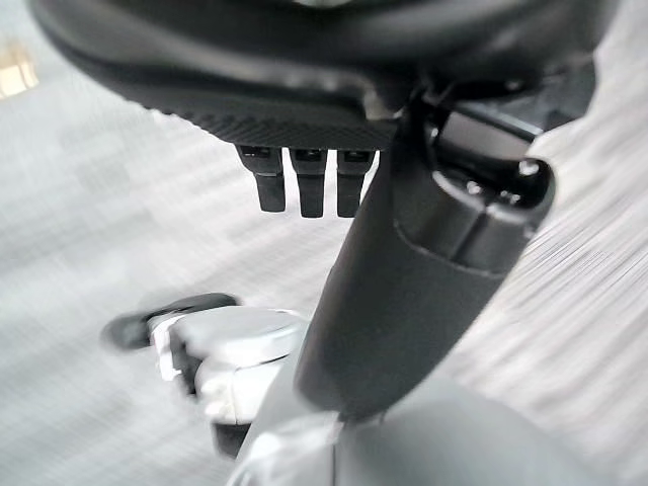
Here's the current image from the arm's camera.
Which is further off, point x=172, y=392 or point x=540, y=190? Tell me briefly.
Seen from the camera, of point x=172, y=392 and point x=540, y=190 the further one is point x=172, y=392.
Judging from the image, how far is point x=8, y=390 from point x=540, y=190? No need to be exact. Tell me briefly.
A straight line from point x=8, y=390 to point x=540, y=190 would be 0.72 meters long.
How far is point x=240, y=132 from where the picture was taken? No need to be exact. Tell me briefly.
Point x=240, y=132 lies at roughly 0.07 meters from the camera.
